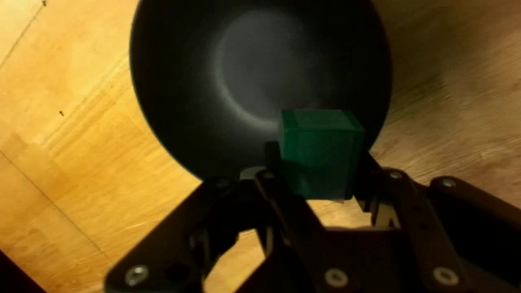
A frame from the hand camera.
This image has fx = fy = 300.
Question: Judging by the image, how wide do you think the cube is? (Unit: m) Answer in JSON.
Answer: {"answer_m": 0.037}

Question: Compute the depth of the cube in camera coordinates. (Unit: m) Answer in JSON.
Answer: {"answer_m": 0.138}

